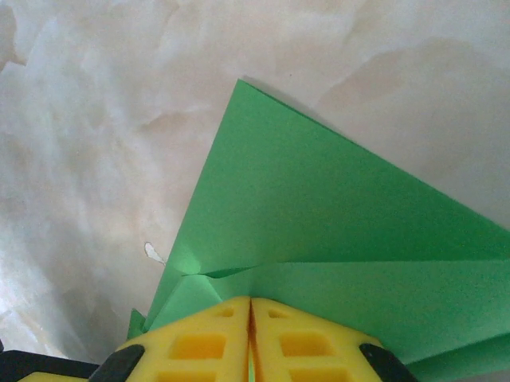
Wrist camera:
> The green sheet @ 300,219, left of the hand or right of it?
Confirmed: right.
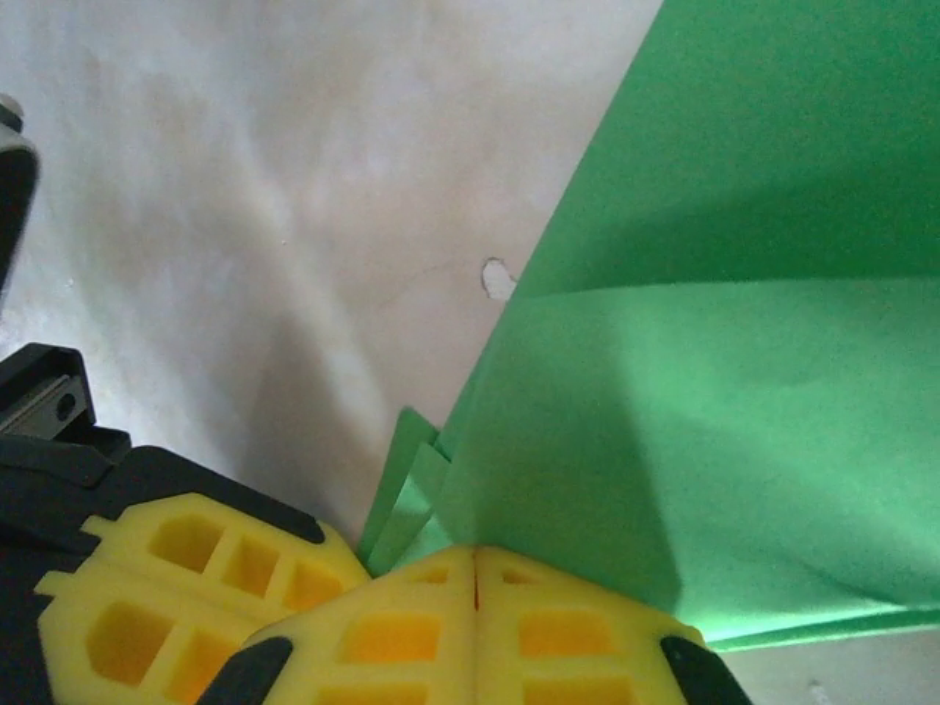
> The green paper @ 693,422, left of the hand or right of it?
Confirmed: right.
